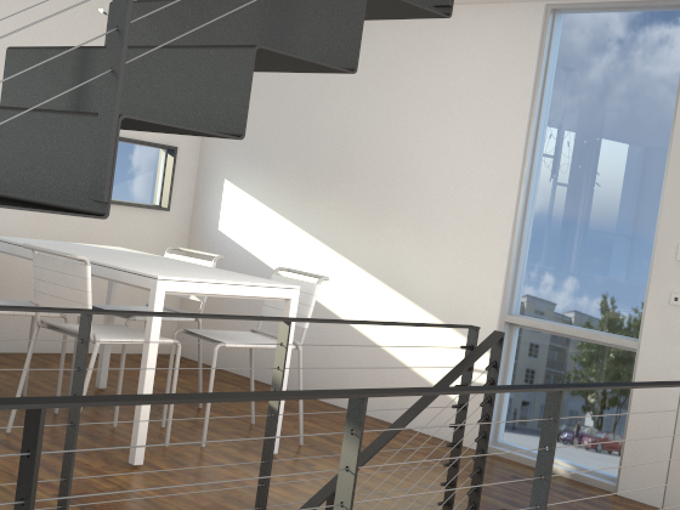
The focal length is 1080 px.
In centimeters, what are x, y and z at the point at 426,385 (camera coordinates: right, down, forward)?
(45, 67, 550)

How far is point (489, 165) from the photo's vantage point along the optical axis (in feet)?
17.4

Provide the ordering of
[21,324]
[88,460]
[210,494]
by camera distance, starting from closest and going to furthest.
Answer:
1. [210,494]
2. [88,460]
3. [21,324]

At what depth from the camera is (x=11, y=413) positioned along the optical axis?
4436 millimetres

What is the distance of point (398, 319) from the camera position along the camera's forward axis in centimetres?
567

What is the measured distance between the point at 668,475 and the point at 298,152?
2.94m

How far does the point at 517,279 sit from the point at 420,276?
59 cm

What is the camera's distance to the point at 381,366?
18.8 feet

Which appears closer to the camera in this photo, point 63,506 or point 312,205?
point 63,506

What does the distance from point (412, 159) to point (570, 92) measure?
38.7 inches

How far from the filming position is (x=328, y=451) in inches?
189

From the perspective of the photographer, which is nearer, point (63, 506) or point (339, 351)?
point (63, 506)

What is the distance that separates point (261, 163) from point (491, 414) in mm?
3068

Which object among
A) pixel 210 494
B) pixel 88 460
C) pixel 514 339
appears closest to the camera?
pixel 210 494

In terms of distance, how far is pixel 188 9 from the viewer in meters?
2.52

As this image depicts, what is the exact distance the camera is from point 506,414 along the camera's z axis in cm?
523

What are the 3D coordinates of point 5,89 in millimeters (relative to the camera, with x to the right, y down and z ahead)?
(-769, -381, 2594)

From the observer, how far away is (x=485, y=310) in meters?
5.26

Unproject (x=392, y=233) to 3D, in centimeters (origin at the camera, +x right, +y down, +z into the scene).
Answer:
(28, -11, 575)

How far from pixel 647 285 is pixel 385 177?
67.7 inches

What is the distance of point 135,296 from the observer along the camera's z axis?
270 inches

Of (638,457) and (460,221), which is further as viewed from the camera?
(460,221)

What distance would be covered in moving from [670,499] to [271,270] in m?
2.87
